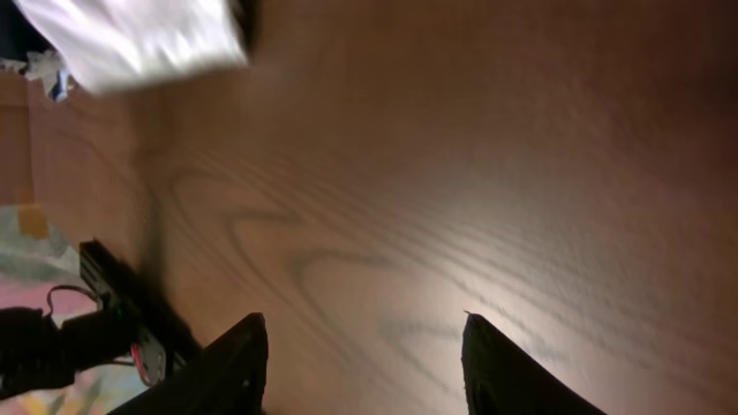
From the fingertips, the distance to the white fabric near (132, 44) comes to 336mm.
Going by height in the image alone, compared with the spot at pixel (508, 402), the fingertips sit higher.
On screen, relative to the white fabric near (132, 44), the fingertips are lower.
